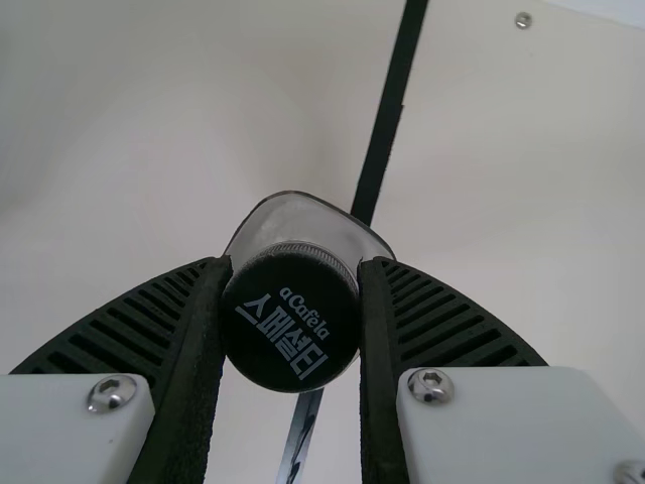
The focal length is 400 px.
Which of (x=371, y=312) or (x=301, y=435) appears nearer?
(x=371, y=312)

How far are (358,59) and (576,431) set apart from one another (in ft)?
1.039

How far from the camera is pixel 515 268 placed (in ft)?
1.041

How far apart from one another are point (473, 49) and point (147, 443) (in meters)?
0.353

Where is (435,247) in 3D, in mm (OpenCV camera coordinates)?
(90, 5, 317)

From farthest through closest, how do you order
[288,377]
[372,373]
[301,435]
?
[301,435] → [288,377] → [372,373]

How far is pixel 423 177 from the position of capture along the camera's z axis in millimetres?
318

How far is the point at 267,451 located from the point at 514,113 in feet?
1.106

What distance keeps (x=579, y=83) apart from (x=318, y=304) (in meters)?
0.337

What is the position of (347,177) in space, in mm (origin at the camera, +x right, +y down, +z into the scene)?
(19, -51, 318)

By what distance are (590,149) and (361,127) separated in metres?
0.187

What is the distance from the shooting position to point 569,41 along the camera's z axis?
0.320 metres

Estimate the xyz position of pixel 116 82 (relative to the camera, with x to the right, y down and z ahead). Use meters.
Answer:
(-0.168, -0.130, 0.319)

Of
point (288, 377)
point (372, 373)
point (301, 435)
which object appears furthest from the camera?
point (301, 435)

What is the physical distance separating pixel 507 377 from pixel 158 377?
6.1 centimetres

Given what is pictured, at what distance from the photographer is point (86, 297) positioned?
0.316m

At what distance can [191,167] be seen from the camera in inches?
12.52

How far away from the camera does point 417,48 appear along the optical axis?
32.0cm

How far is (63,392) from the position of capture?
0.202ft

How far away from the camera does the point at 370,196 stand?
318 mm

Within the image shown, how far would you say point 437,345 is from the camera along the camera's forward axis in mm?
79

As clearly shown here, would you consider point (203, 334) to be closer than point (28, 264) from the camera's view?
Yes
